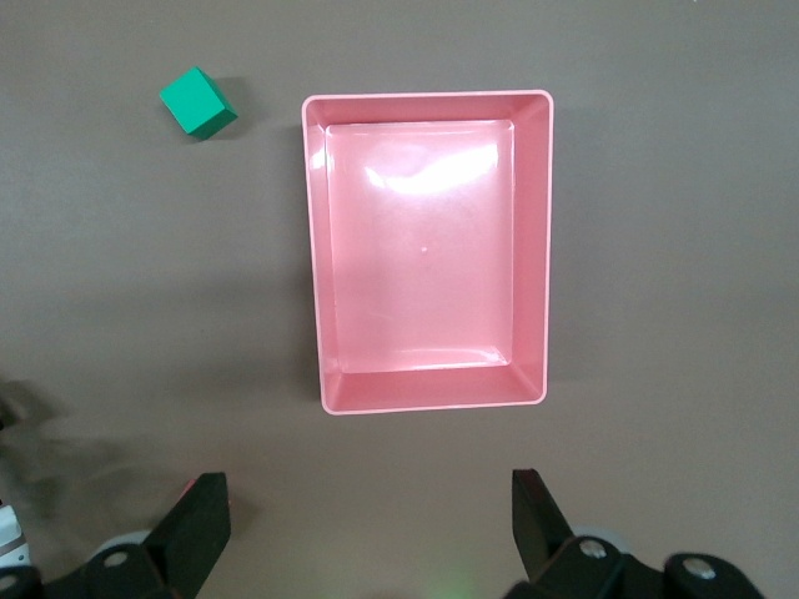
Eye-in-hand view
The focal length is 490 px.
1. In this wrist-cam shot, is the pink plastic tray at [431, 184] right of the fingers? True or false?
True
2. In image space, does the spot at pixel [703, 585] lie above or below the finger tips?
Below
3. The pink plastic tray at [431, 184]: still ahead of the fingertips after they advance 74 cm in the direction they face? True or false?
False
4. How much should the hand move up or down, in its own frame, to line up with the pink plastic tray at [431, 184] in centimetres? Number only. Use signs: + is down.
-14.9
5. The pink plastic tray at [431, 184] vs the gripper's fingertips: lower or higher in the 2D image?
Higher
